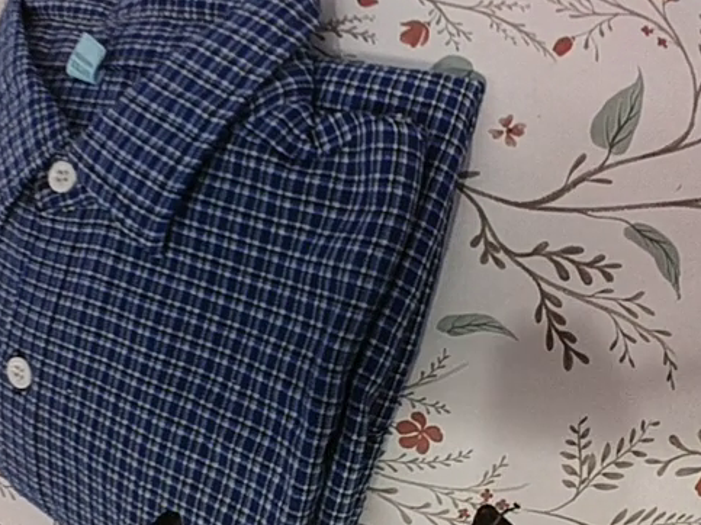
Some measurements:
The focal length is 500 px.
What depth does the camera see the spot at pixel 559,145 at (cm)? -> 14.7
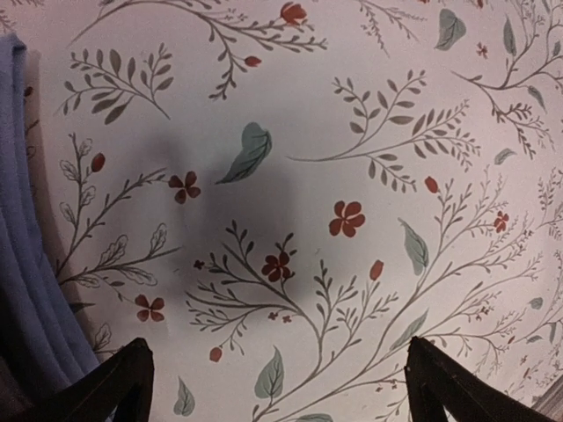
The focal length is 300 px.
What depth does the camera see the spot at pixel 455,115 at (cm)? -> 13.1
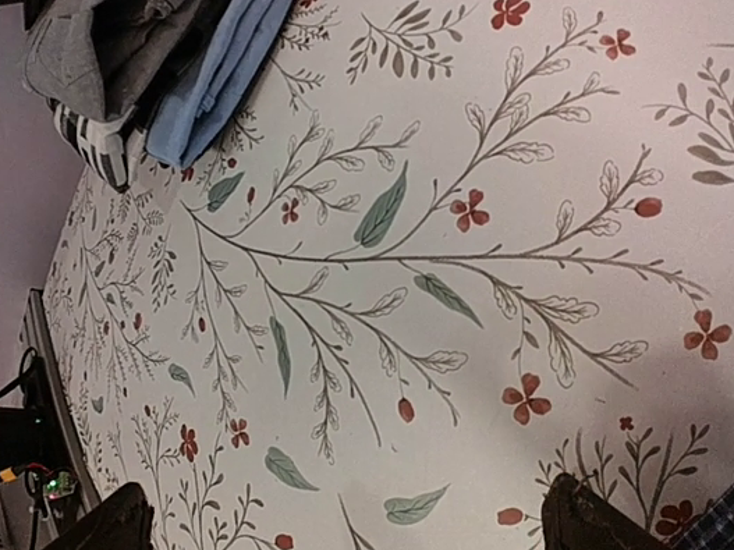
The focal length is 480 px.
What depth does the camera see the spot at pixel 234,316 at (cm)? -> 21.8
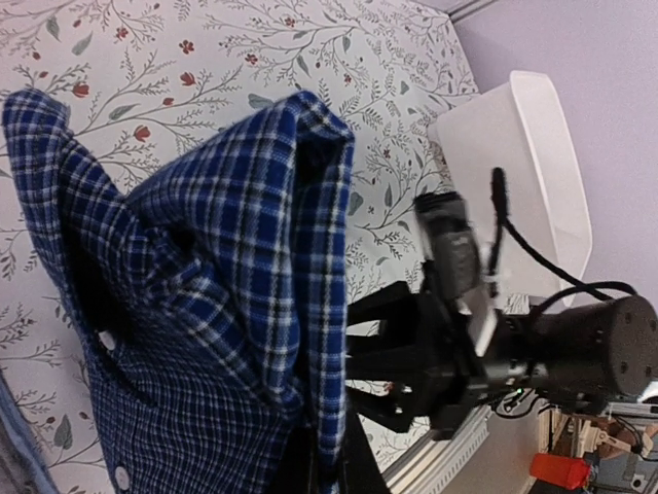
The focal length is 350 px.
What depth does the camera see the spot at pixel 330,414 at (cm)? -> 7.1
